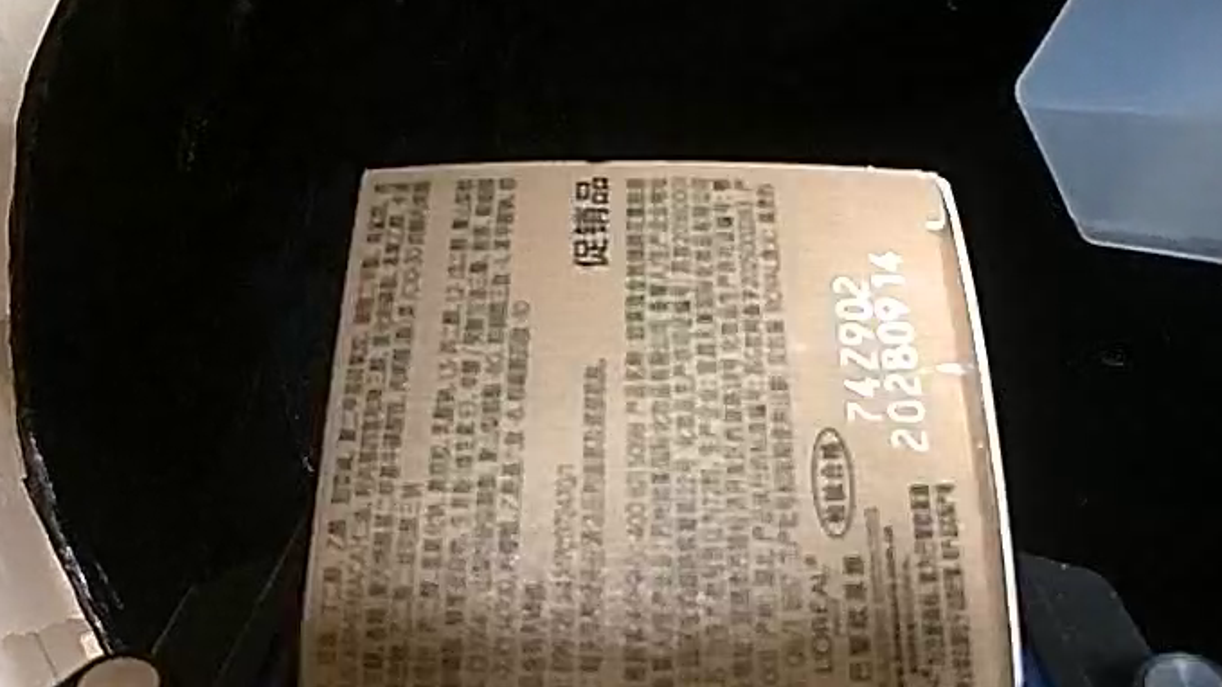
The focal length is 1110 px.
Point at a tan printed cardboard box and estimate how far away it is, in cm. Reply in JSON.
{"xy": [657, 461], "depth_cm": 8.2}
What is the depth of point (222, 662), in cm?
7.5
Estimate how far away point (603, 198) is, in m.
0.09
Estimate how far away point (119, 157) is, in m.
0.14
